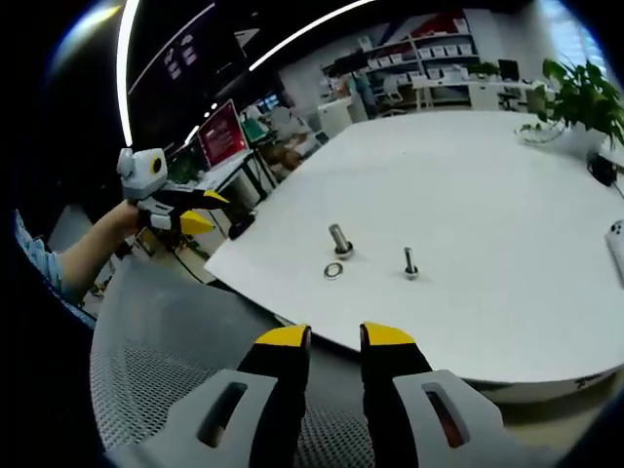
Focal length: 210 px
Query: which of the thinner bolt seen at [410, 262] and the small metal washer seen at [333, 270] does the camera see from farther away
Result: The small metal washer
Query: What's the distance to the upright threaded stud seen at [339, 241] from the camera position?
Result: 14 in
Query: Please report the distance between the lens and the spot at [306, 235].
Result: 19 in
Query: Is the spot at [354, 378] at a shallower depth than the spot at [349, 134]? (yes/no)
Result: Yes
